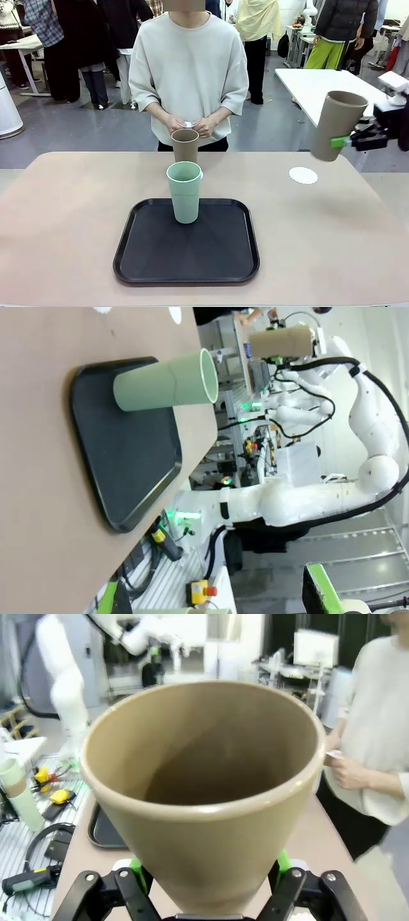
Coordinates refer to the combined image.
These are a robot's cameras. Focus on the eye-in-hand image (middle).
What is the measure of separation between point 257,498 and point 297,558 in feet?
11.484

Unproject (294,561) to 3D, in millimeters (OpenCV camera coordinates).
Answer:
(1191, 1325, 4093)

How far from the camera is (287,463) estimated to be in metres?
2.581

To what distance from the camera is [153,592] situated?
0.865 metres

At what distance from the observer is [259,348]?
79.8 cm

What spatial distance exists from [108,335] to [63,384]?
16.7 centimetres

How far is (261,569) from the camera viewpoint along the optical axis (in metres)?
4.181

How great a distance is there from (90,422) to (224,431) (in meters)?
2.028

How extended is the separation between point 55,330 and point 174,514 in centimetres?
72.7

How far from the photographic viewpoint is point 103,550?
45.2 cm

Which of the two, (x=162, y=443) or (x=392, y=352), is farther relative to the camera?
(x=392, y=352)

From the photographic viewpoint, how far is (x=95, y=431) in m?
0.466

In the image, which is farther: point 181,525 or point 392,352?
point 392,352

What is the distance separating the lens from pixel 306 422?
2.392 metres

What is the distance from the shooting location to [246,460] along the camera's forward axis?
98.86 inches

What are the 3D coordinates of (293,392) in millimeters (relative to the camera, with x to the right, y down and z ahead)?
(745, -572, 2662)

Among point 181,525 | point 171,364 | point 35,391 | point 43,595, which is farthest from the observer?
point 181,525

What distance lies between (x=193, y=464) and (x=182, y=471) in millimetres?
78

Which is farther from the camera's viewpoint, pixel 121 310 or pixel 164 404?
pixel 121 310

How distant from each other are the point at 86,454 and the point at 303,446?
7.825 feet

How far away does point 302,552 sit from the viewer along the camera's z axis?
4.186 m

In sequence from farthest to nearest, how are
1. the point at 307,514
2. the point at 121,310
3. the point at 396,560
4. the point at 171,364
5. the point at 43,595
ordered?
the point at 396,560
the point at 307,514
the point at 121,310
the point at 171,364
the point at 43,595

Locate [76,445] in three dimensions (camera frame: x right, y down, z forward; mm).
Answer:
(-174, -20, 423)
